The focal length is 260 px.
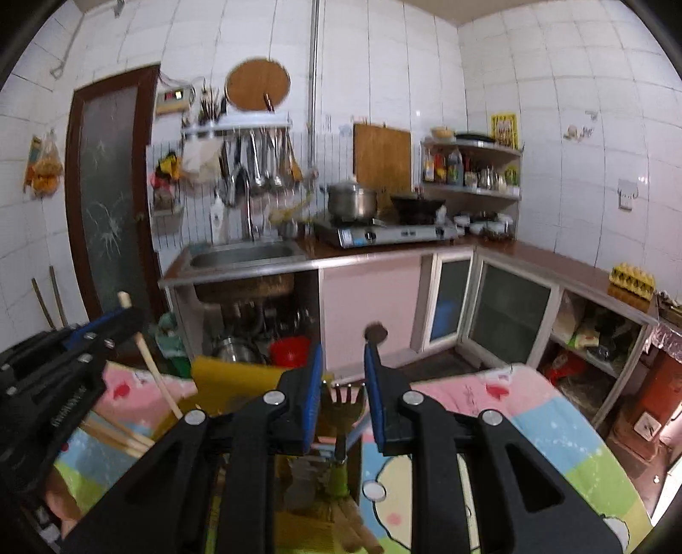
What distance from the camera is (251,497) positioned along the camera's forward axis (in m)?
0.041

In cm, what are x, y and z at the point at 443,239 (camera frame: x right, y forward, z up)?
(54.2, 132.0, 21.4)

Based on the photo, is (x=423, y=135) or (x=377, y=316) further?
(x=423, y=135)

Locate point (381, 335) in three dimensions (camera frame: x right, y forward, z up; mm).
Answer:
(204, 1332, -289)

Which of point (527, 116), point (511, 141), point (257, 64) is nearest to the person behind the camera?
point (257, 64)

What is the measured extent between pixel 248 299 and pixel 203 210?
64.6 centimetres

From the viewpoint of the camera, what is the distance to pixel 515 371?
35.6 centimetres

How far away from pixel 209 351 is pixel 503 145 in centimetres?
243.6

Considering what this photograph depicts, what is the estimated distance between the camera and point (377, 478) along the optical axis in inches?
8.59

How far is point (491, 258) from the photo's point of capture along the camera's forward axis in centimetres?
125.0

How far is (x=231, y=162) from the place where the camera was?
1203 millimetres

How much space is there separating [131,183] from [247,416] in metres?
1.622

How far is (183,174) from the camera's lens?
1.045 metres

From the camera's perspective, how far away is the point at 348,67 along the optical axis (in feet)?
4.214

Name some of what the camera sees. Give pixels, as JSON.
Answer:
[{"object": "fork", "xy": [345, 405]}]

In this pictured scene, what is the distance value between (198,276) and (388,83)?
5.531ft

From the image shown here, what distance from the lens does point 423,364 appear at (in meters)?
1.498

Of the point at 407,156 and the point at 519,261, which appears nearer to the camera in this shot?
the point at 519,261
